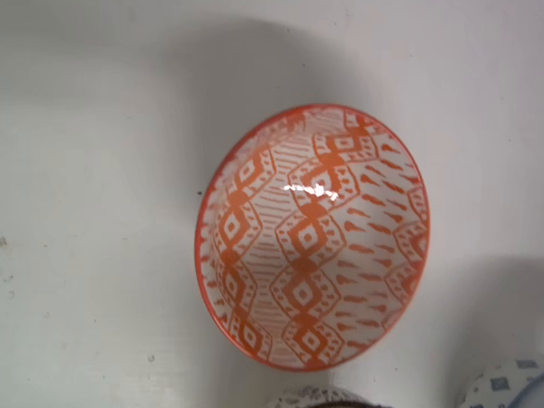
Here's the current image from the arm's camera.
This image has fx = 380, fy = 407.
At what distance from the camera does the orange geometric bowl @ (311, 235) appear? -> 22.4 cm.
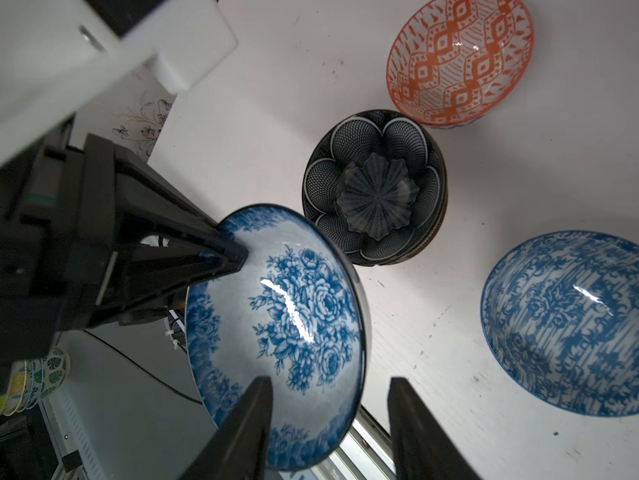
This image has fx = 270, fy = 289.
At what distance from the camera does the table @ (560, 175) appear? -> 23.7 cm.
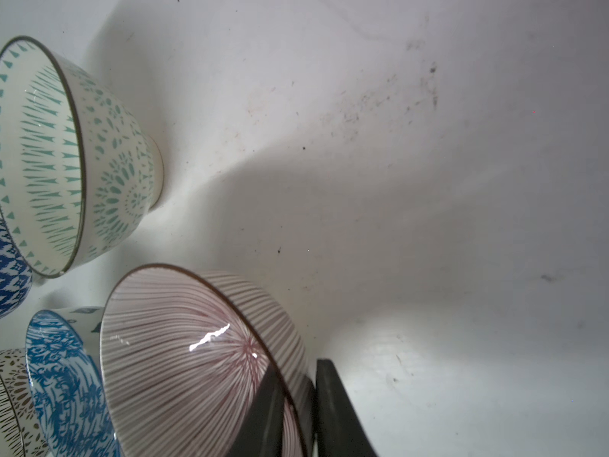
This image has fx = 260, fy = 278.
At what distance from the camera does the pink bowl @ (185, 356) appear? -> 13.1 cm.
